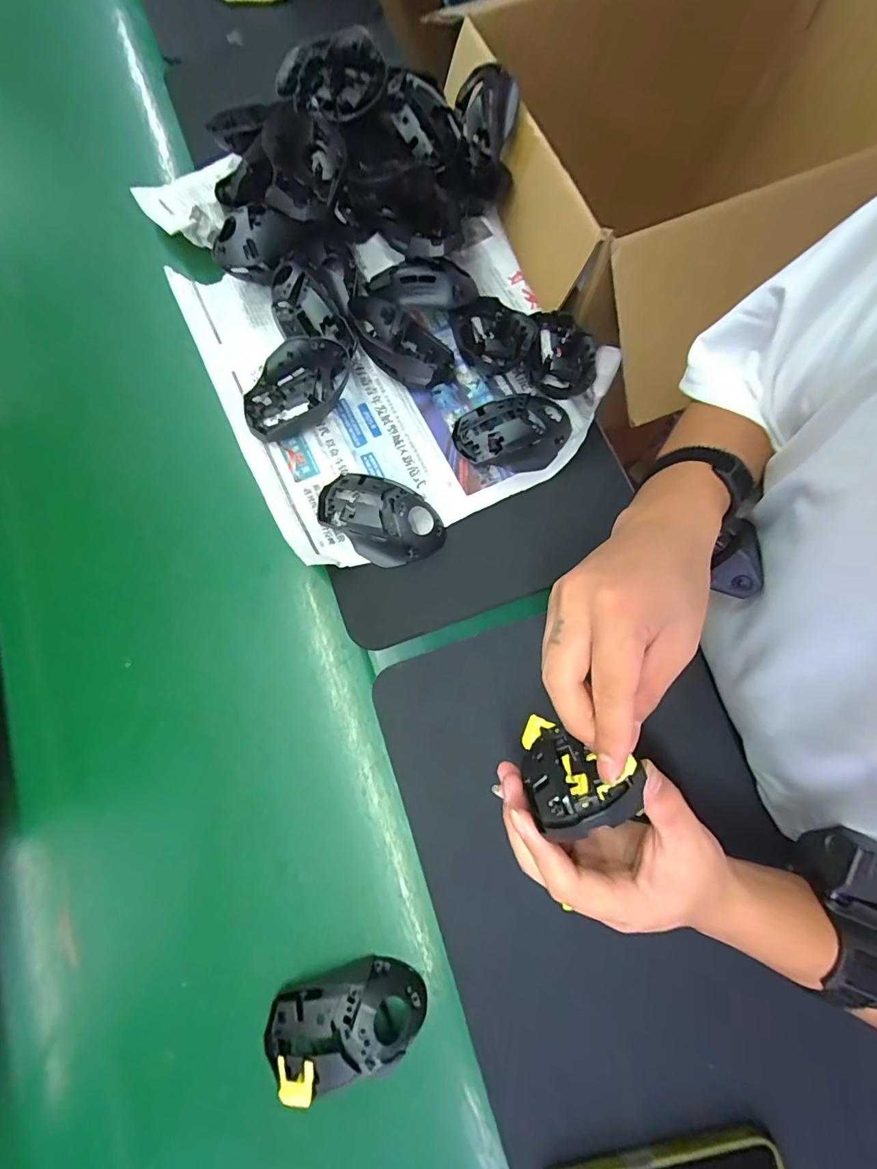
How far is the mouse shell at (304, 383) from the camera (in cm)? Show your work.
Opposite edges: (329, 339), (262, 442)
Actual size: about 11.8 cm
Apparent size = sqrt((329 - 262)^2 + (442 - 339)^2) = 123 px
Focal length: about 460 px
Depth = focal length * actual size / apparent size = 460 * 11.8 / 123 = 44.1 cm
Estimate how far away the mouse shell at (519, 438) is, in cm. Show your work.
Opposite edges: (451, 433), (571, 433)
Actual size: about 11.4 cm
Apparent size = 571 - 451 = 120 px
Depth = focal length * actual size / apparent size = 460 * 11.4 / 120 = 43.7 cm
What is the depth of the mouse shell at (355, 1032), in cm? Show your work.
Opposite edges: (267, 1061), (424, 981)
Actual size: about 12.8 cm
Apparent size = sqrt((424 - 267)^2 + (1061 - 981)^2) = 176 px
Depth = focal length * actual size / apparent size = 460 * 12.8 / 176 = 33.5 cm
